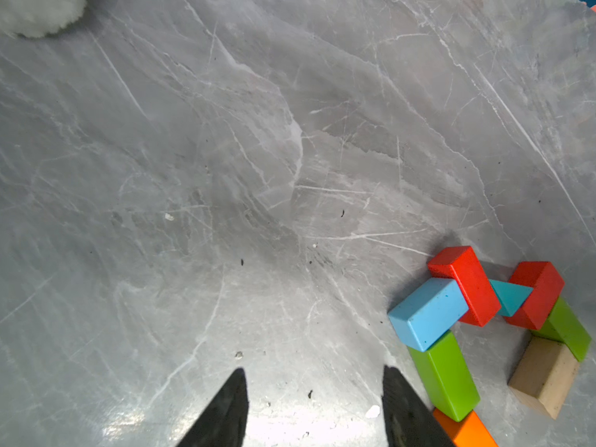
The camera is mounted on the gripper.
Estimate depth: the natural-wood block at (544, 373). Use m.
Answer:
About 0.246 m from the camera.
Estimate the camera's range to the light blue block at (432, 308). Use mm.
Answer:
208 mm, roughly.
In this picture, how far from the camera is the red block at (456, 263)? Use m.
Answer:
The camera is 0.220 m from the red block at (456, 263).
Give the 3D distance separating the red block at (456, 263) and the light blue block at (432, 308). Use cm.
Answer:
Best guess: 4.2 cm.
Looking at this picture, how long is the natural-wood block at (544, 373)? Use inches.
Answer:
Approximately 2.6 in.
